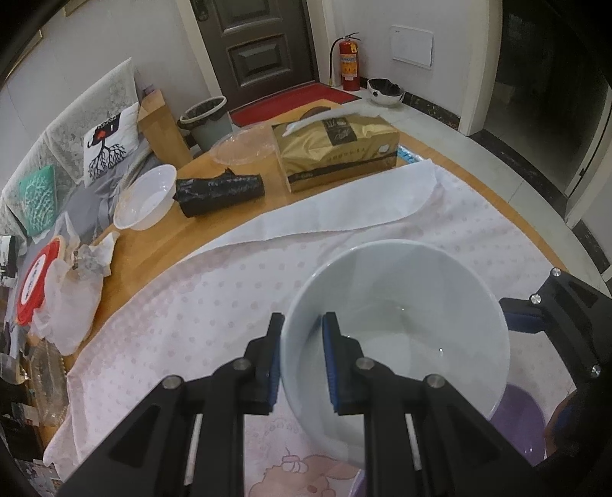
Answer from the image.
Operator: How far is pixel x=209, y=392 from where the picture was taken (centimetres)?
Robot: 6.3 cm
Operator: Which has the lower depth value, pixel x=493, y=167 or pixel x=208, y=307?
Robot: pixel x=208, y=307
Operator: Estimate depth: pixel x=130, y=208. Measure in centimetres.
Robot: 33.2 cm
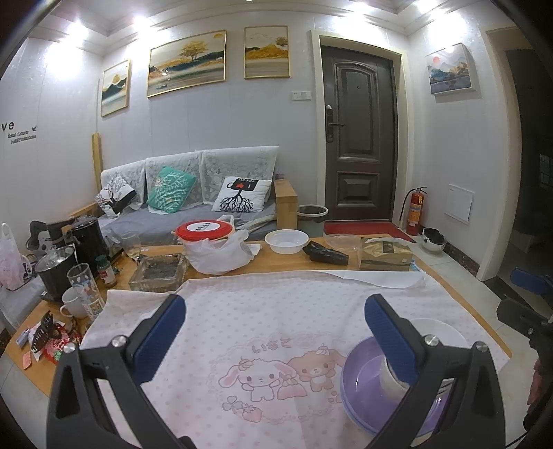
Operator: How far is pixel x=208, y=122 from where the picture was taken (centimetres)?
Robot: 161.4 cm
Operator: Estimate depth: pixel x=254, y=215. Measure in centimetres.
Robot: 140.8 cm
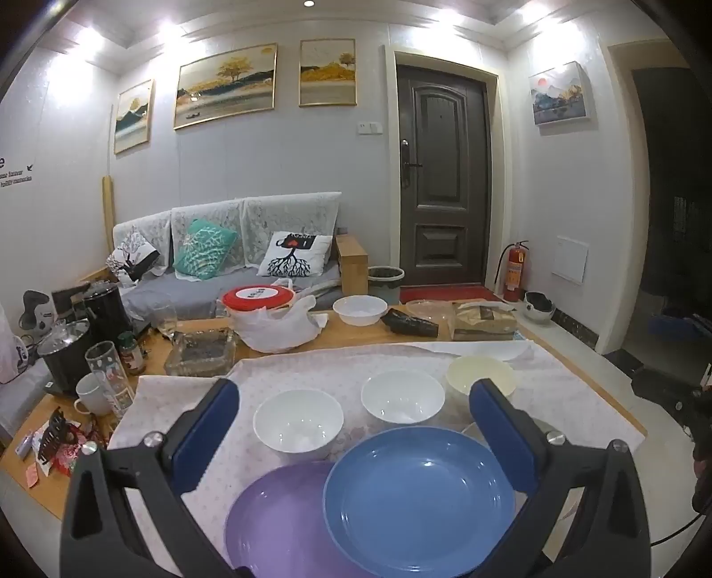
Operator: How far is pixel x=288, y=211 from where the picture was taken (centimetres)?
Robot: 164.7 cm
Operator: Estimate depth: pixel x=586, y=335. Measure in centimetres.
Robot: 129.1 cm
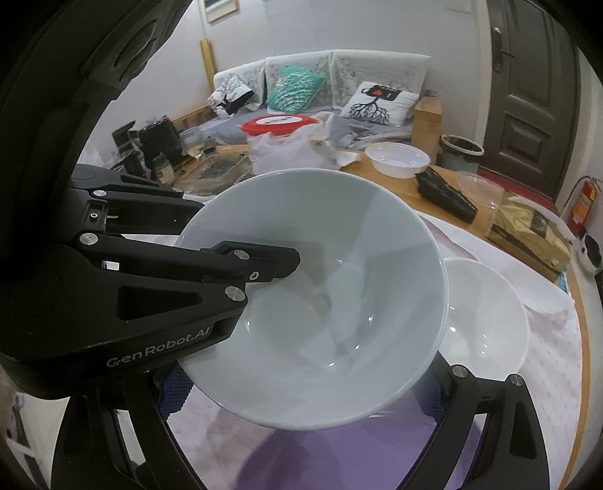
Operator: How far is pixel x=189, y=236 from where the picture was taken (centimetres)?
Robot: 9.8 cm
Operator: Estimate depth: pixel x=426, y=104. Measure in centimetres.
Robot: 82.1 cm
